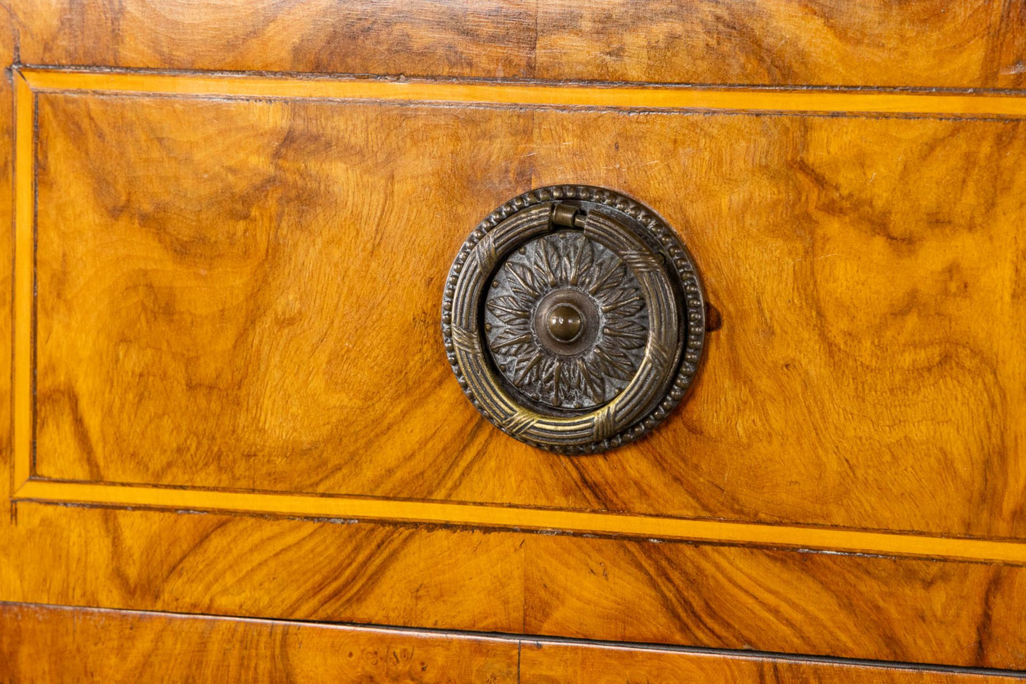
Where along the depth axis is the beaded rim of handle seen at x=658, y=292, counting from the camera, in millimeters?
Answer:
Roughly 245 millimeters.
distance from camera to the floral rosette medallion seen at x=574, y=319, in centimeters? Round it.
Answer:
Roughly 25 centimeters.
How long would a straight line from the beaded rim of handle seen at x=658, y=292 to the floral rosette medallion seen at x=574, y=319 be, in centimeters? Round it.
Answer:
Roughly 2 centimeters.
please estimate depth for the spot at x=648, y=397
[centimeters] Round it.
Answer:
Roughly 25 centimeters.
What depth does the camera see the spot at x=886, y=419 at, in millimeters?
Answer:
Roughly 246 millimeters.
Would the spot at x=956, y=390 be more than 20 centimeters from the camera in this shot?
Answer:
Yes.
